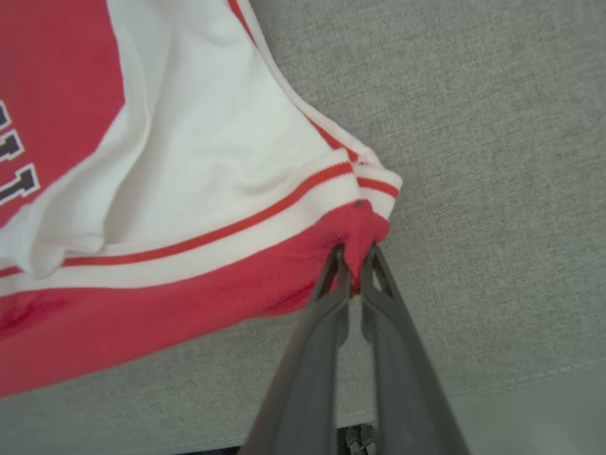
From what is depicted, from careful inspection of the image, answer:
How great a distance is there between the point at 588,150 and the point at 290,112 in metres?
0.120

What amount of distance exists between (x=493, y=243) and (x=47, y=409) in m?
0.236

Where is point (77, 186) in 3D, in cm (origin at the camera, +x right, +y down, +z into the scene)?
(-8.6, -1.6, 12.9)

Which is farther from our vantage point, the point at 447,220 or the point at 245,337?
the point at 245,337

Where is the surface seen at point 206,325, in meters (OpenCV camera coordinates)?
(-0.038, 0.039, 0.130)

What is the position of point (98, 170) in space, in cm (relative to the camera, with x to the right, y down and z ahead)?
(-7.8, -2.2, 12.9)

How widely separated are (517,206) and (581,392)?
8.4 cm

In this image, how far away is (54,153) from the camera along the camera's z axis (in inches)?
5.89

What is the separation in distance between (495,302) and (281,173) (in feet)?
0.334

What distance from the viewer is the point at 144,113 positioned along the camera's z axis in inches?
5.06

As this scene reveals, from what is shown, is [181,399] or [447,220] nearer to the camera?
[447,220]

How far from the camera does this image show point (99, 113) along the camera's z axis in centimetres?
14.5

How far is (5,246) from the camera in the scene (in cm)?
13.4

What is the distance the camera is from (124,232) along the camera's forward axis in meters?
0.137

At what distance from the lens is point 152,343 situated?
136mm

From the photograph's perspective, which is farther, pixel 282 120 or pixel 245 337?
pixel 245 337

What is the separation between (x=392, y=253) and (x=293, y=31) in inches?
4.02

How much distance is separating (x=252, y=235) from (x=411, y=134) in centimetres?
7.5

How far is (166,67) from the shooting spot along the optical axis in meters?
0.129

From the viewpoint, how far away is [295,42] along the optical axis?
13.1 centimetres

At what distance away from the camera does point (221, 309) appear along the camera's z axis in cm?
12.8
